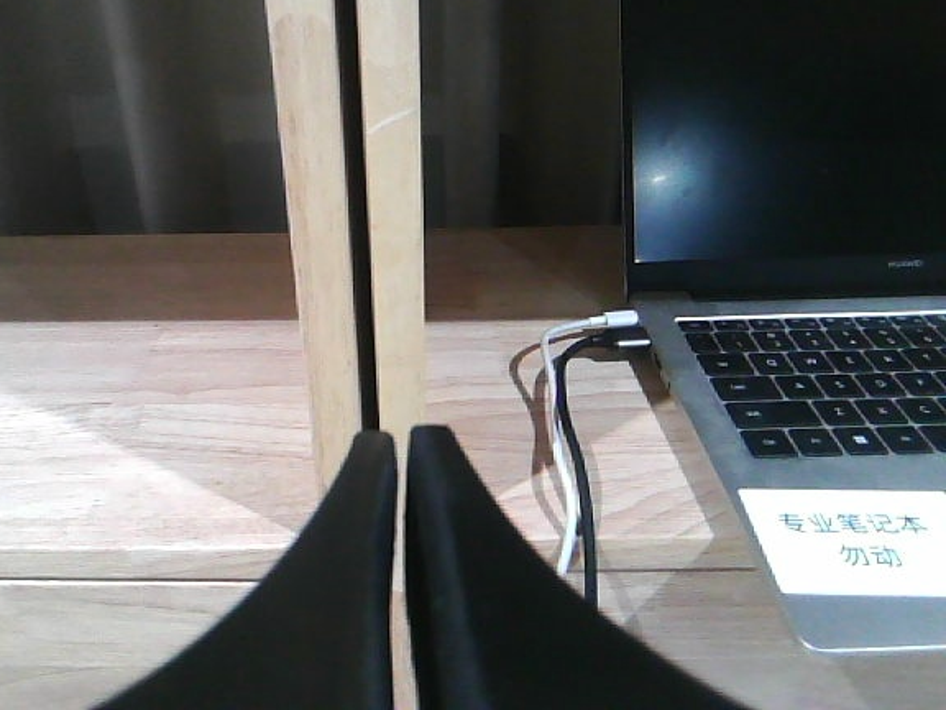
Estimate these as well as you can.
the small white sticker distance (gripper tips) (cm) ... 25.1
